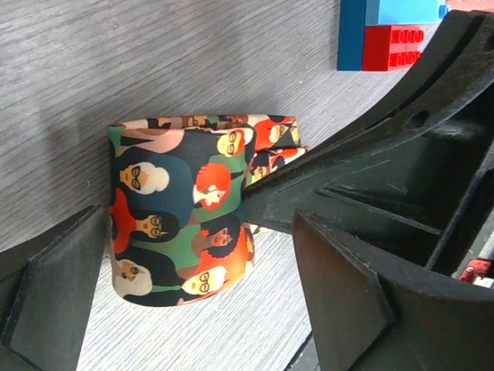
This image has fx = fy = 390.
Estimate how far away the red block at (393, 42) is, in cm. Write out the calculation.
Real span ≈ 3.0 cm
Edges: (393, 25), (393, 69)
Apparent span = 69 - 25 = 44 px
Distance from the camera = focal length × real span / apparent span = 390 × 3.0 / 44 = 26.6 cm
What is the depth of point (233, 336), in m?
0.27
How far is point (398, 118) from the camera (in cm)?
14.5
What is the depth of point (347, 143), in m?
0.15
